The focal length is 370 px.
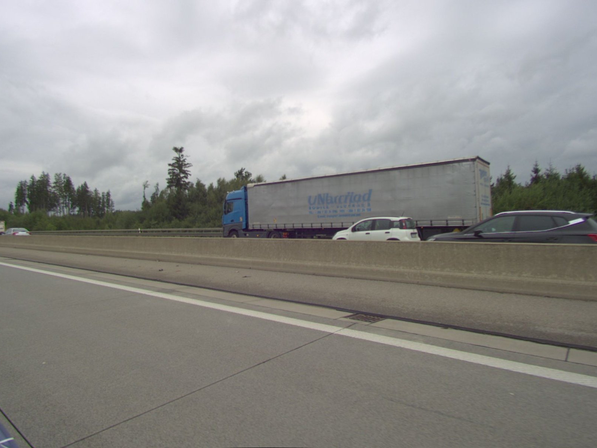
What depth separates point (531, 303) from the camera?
21.0ft

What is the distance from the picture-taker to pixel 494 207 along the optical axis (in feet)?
52.1

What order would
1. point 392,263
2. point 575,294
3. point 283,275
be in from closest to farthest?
point 575,294 → point 392,263 → point 283,275

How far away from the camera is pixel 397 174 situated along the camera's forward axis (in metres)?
18.4

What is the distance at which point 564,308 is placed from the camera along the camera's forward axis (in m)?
6.09

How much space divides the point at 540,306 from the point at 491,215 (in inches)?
419

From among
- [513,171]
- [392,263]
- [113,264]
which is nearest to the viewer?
[392,263]

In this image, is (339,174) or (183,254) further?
(339,174)

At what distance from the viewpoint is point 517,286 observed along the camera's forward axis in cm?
704

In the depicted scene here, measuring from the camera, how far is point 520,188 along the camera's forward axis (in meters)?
15.3

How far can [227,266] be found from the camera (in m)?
11.7

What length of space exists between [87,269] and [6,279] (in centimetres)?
271

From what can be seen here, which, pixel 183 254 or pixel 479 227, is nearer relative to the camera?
pixel 183 254

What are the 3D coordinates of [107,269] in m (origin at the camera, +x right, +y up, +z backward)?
(-6.85, -1.58, -12.86)

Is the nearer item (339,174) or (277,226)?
(339,174)

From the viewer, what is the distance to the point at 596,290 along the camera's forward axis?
642 cm

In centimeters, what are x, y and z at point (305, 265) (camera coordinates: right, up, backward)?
(17, -107, -988)

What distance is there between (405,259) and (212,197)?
6921 centimetres

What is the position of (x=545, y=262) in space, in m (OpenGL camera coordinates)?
(4.33, -0.66, -6.92)

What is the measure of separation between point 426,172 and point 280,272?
1030cm

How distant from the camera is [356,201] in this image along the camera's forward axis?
773 inches

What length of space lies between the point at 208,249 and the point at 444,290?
7.65 metres

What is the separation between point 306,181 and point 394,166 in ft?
17.0
